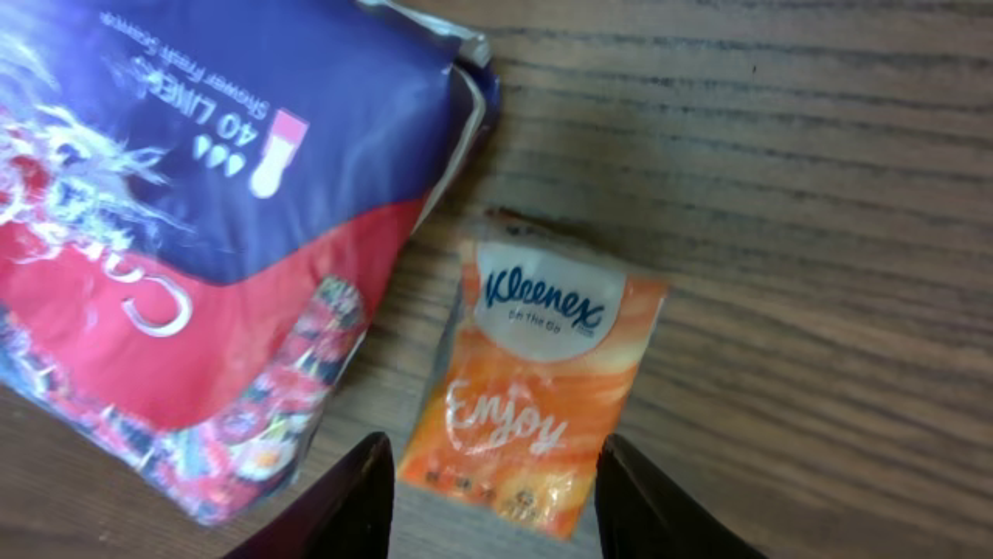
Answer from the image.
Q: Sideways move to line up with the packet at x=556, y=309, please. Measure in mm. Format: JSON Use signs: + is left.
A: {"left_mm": -15}
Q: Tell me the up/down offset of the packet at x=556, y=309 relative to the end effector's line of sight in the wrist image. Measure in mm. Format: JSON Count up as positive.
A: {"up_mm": 16}
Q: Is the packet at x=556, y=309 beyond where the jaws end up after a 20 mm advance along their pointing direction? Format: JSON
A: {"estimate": true}
